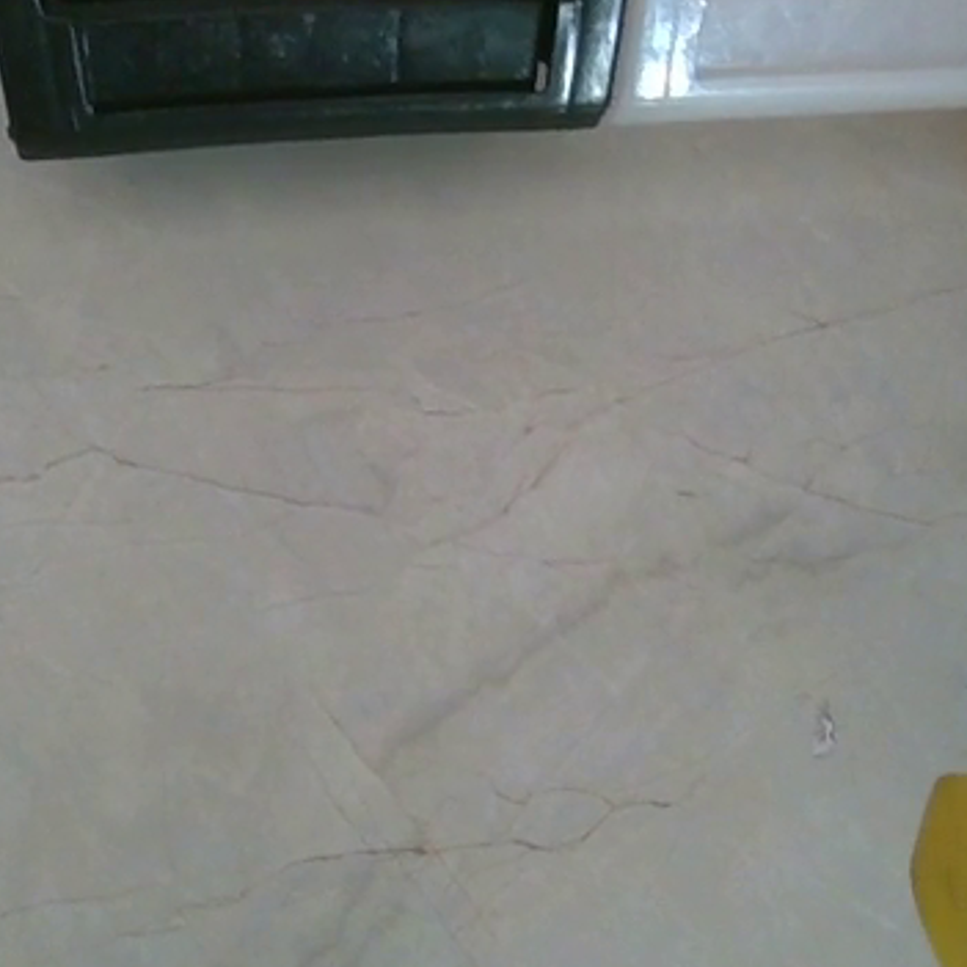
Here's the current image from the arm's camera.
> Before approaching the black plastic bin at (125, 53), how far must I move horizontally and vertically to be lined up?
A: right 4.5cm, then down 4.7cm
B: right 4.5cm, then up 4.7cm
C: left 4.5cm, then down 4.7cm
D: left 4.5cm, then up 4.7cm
D
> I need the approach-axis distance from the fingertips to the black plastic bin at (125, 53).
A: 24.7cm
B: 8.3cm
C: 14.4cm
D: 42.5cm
C
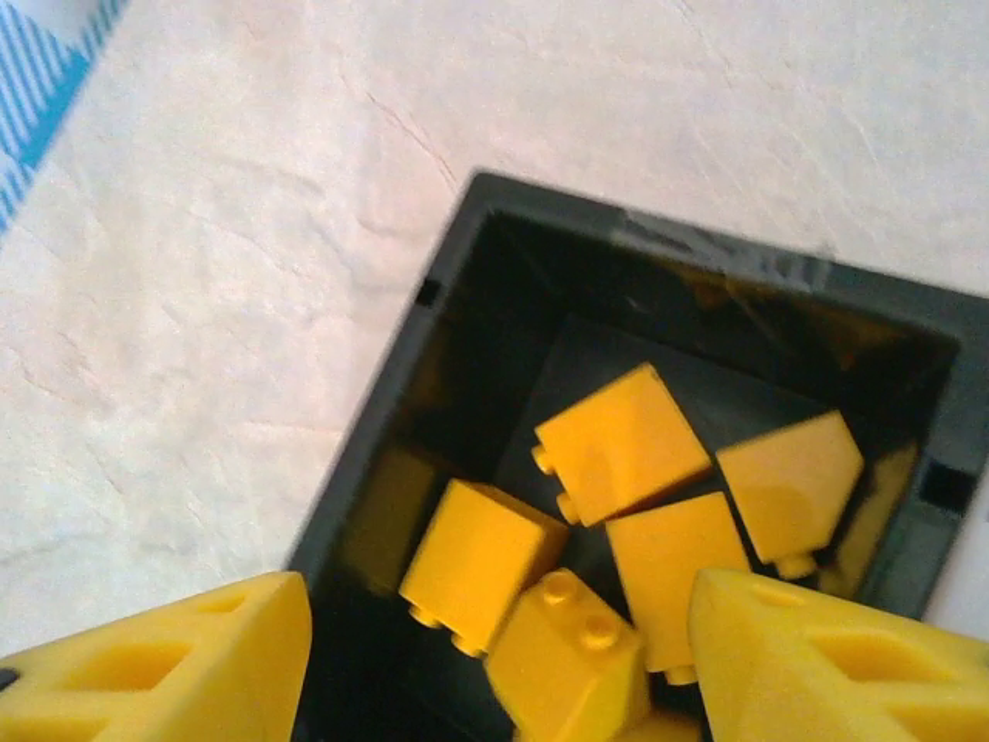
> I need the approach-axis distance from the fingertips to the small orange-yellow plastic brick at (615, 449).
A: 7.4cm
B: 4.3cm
A
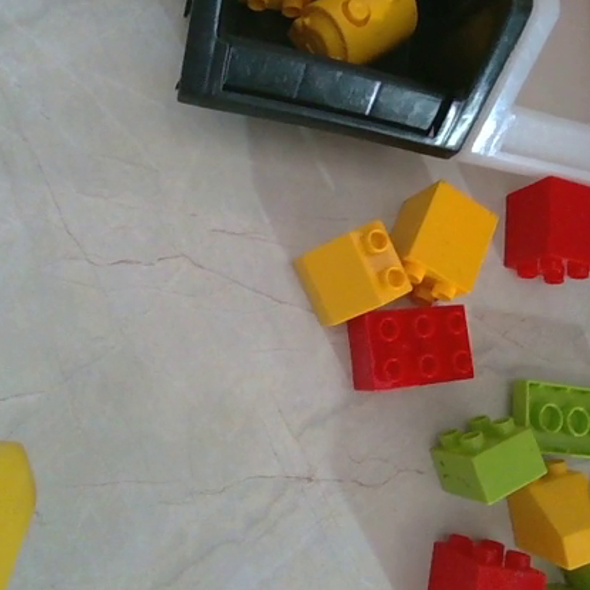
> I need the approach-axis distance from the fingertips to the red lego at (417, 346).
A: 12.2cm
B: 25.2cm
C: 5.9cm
A
